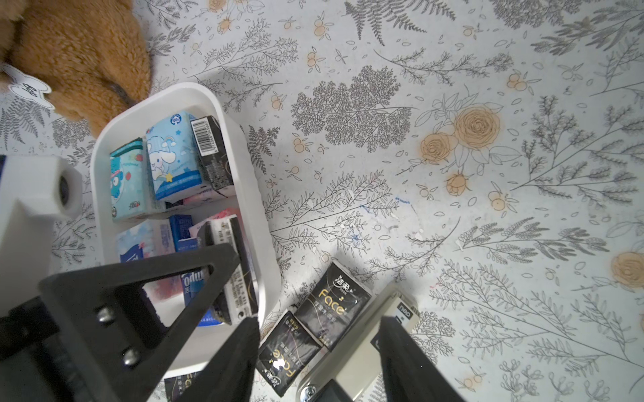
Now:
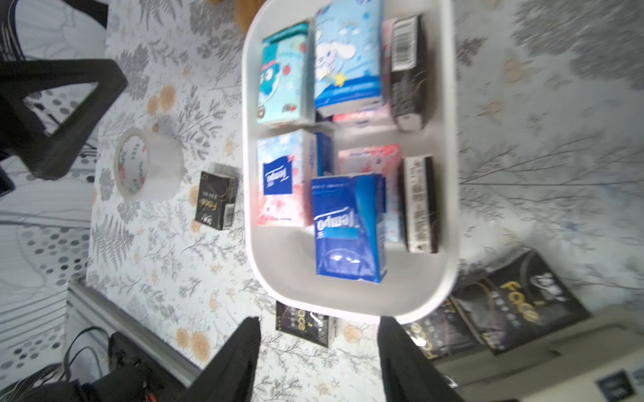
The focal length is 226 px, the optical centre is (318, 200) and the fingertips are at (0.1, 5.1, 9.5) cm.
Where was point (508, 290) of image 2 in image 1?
[323, 297]
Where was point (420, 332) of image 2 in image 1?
[280, 355]
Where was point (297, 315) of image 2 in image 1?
[183, 383]
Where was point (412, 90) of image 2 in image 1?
[223, 168]
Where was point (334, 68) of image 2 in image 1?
[163, 170]
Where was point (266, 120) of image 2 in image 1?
[119, 217]
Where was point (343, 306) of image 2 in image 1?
[197, 360]
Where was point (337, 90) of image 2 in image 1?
[169, 185]
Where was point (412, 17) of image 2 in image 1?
[204, 117]
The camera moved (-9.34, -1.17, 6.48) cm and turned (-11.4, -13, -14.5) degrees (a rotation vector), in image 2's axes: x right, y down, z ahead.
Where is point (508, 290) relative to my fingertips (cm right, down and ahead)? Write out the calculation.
In image 1: (323, 297)
Lens distortion: small
Corrected for the turn = (323, 297) rotated by (11.4, 13, 14.5) degrees = (355, 254)
Shift in x = 355 - 508 = -153 px
Pixels from centre = 355 - 318 = 37 px
Depth = (focal length * move right - pixels from centre * move ahead) / shift = (226 * (-9.34) - 37 * 6.48) / (-153) = (-2110.84 - 239.76) / (-153) = -2350.6 / (-153) = 15.4 cm
Right of the camera: about 13.0 cm
Down from the camera: about 5.7 cm
Offset = (right, down, depth) - fingertips = (13.0, 5.7, 15.4) - (0.1, 5.1, 9.5) = (12.9, 0.6, 5.9) cm
Between the fingers? no
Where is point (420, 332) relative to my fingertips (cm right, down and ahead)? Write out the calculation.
In image 1: (280, 355)
Lens distortion: small
Corrected for the turn = (280, 355) rotated by (11.4, 13, 14.5) degrees = (305, 287)
Shift in x = 305 - 420 = -115 px
Pixels from centre = 305 - 318 = -13 px
Depth = (focal length * move right - pixels from centre * move ahead) / shift = (226 * (-9.34) - (-13) * 6.48) / (-115) = (-2110.84 - (-84.24)) / (-115) = -2026.6 / (-115) = 17.6 cm
Right of the camera: about 8.0 cm
Down from the camera: about 9.5 cm
Offset = (right, down, depth) - fingertips = (8.0, 9.5, 17.6) - (0.1, 5.1, 9.5) = (7.9, 4.4, 8.1) cm
Between the fingers? no
